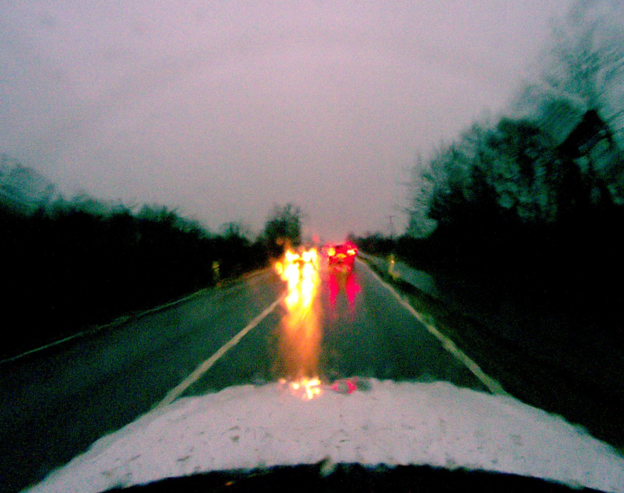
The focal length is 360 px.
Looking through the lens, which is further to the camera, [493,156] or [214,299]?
[493,156]

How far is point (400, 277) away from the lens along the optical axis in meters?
16.7

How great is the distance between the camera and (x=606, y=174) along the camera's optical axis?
15605mm

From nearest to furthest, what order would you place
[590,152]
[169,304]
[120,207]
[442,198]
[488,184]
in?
1. [169,304]
2. [590,152]
3. [488,184]
4. [442,198]
5. [120,207]

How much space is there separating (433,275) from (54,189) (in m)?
29.2

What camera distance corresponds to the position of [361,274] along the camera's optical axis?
2071cm

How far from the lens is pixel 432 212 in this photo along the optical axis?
1369 inches

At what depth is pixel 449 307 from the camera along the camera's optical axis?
922 centimetres

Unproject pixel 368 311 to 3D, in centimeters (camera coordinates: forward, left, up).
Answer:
(815, -131, -146)

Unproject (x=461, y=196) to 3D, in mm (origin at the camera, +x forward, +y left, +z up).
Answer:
(24065, -10285, 3360)

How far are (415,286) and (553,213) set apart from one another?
45.9ft

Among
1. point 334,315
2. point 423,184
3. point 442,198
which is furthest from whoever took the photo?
point 423,184

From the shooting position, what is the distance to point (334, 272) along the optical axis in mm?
20952

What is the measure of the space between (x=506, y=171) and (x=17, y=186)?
32712 mm

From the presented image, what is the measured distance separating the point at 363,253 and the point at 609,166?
12.5 meters

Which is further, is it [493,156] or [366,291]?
[493,156]

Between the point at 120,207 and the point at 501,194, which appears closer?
the point at 501,194

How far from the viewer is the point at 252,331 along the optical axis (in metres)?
6.90

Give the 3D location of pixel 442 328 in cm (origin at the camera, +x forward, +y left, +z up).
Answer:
(677, -250, -155)

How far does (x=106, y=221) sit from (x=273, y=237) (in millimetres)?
20052

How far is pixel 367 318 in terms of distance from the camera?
7334mm

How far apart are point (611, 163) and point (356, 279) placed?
45.6ft

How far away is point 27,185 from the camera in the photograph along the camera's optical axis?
27338mm
